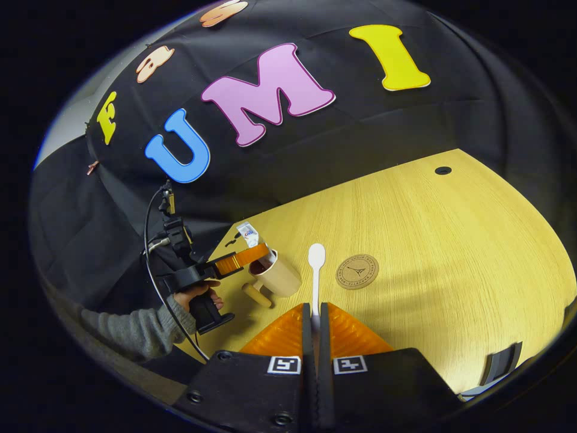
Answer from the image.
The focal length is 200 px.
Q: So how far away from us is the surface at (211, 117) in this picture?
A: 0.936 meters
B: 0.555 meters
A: B
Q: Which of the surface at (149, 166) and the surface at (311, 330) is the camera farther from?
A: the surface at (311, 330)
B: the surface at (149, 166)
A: B
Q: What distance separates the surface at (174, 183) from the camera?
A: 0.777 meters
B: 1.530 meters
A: A
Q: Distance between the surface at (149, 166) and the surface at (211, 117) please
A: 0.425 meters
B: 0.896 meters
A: A
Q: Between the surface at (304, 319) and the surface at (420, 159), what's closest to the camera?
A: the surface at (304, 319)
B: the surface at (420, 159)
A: A
